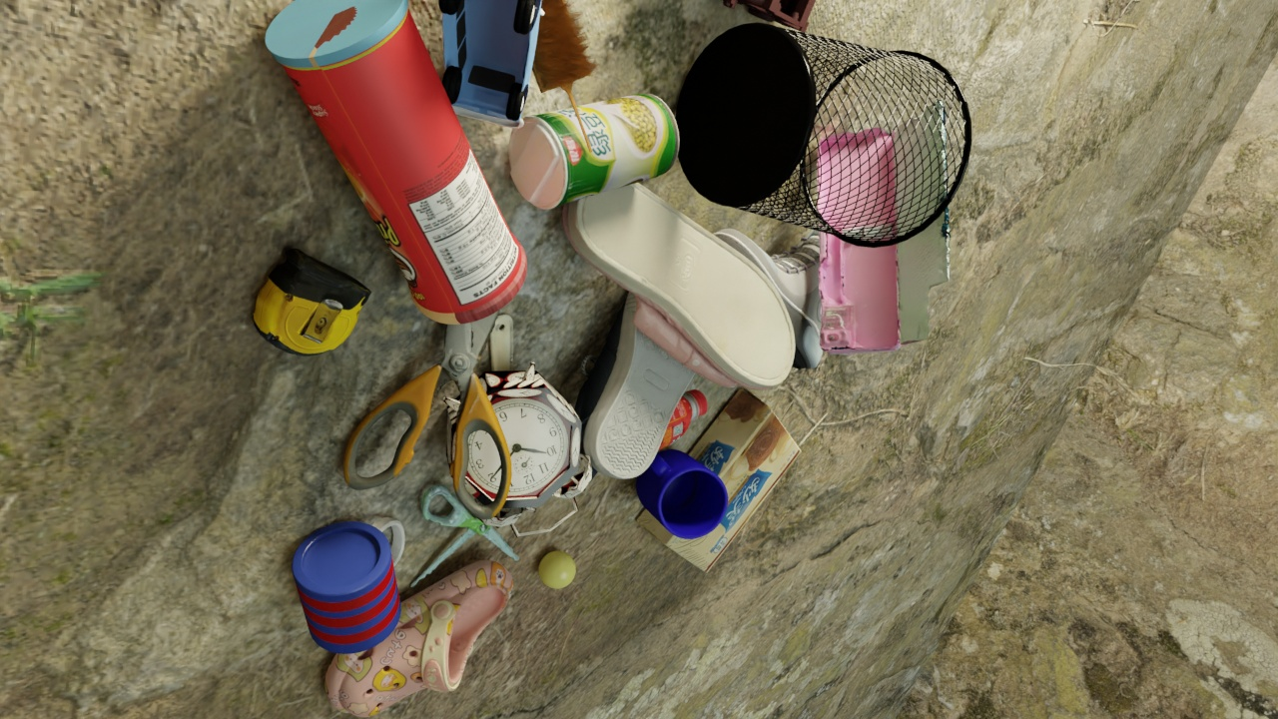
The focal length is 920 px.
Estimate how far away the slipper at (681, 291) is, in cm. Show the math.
Edge pixels: (582, 197), (791, 370)
True span parallel to the image plane ≈ 23.8 cm
Apparent span = √((791 − 582)² + (370 − 197)²) = 271 px
Depth = focal length × true span / apparent span = 920 × 23.8 / 271 = 80.8 cm
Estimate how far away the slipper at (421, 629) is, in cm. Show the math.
Edge pixels: (339, 710), (511, 574)
True span parallel to the image plane ≈ 20.4 cm
Apparent span = √((511 − 339)² + (710 − 574)²) = 219 px
Depth = focal length × true span / apparent span = 920 × 20.4 / 219 = 85.7 cm
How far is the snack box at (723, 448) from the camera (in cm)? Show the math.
Edge pixels: (773, 414), (669, 548)
True span parallel to the image plane ≈ 21.2 cm
Apparent span = √((773 − 669)² + (548 − 414)²) = 170 px
Depth = focal length × true span / apparent span = 920 × 21.2 / 170 = 114.7 cm
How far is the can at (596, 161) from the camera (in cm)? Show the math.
Edge pixels: (510, 170), (678, 131)
True span parallel to the image plane ≈ 13.1 cm
Apparent span = √((678 − 510)² + (170 − 131)²) = 172 px
Depth = focal length × true span / apparent span = 920 × 13.1 / 172 = 70.1 cm
